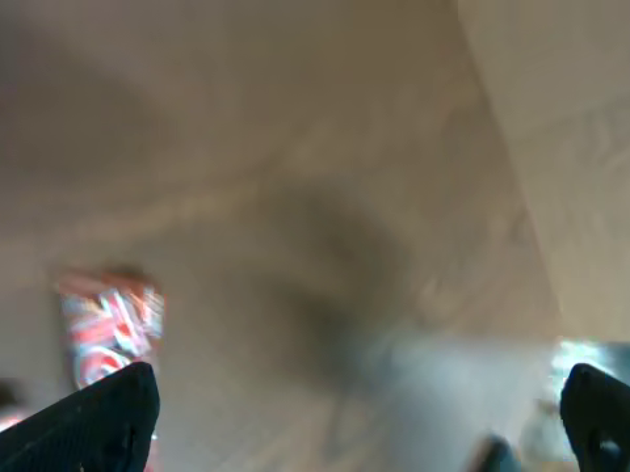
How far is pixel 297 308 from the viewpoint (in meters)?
0.36

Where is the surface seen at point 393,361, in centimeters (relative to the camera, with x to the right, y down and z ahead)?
(8.0, 12.7, 42.8)

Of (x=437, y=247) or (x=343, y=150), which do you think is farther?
(x=437, y=247)

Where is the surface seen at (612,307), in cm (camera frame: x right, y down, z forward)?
(51.0, 12.3, 68.0)

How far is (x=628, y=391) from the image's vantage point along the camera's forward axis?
7.3 centimetres

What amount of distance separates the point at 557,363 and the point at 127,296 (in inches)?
27.75

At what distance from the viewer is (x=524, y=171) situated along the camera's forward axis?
70.1 centimetres

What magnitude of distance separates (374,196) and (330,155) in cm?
7.1

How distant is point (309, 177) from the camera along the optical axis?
0.40 m

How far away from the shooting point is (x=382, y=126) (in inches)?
19.59

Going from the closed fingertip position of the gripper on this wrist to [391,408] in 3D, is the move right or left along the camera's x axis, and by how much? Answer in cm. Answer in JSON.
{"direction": "right", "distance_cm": 6.8}

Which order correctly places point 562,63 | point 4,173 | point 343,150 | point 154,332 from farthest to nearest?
1. point 562,63
2. point 343,150
3. point 154,332
4. point 4,173

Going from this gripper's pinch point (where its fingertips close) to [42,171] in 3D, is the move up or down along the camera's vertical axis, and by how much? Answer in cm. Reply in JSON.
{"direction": "up", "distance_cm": 7.2}

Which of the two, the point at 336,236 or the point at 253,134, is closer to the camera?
the point at 253,134

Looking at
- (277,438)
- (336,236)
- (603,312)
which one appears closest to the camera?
(277,438)

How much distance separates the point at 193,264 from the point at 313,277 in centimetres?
11.1

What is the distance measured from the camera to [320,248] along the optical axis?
396 millimetres

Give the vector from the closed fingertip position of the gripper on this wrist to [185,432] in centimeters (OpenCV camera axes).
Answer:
(-9.2, 9.4, 19.1)

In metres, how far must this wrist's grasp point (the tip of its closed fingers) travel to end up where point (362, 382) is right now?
0.32

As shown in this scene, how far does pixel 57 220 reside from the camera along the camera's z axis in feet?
0.86

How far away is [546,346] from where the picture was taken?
68.5cm

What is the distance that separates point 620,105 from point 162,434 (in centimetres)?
69.9

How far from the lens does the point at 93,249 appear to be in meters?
0.27

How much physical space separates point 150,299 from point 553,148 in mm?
646

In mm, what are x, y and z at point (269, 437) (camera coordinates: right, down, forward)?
(-33, 151, 324)

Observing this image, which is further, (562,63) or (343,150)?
(562,63)

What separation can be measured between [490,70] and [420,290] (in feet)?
1.41
